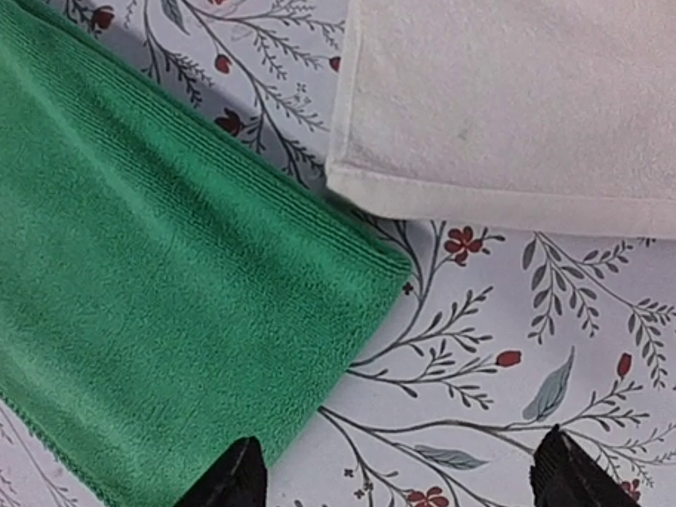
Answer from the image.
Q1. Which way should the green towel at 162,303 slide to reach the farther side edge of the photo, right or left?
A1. right

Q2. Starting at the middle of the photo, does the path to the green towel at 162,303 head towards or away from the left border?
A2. towards

